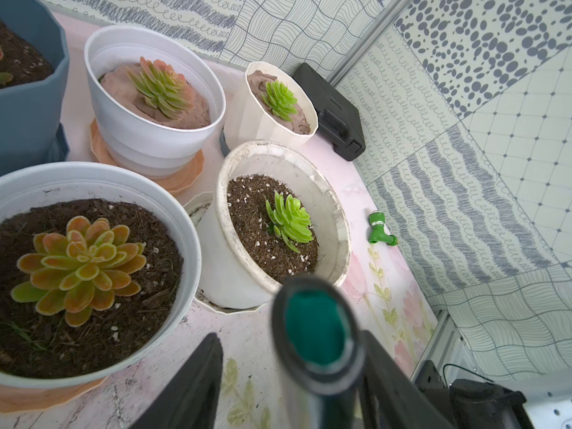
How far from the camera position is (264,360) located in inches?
12.18

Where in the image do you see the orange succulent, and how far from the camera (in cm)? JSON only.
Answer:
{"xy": [79, 256], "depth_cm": 14.5}

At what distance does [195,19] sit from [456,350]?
91.3 centimetres

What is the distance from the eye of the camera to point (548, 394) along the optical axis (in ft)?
1.093

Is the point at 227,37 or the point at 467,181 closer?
the point at 227,37

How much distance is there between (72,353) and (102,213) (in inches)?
3.53

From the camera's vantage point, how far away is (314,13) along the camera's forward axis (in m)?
0.560

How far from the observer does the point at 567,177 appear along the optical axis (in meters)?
0.474

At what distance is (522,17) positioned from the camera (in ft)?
1.590

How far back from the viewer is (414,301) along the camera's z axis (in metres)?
0.588

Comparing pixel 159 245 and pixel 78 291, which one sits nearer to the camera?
pixel 78 291

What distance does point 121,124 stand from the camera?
0.220 meters

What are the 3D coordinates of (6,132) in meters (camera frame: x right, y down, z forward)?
(-0.204, -0.056, 0.176)

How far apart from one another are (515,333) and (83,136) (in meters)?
0.911

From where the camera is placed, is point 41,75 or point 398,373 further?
point 41,75

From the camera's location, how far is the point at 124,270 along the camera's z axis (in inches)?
6.52

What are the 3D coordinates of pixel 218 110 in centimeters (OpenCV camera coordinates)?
(-7.9, -11.6, 28.4)

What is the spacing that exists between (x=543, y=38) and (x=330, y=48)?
45.8 cm
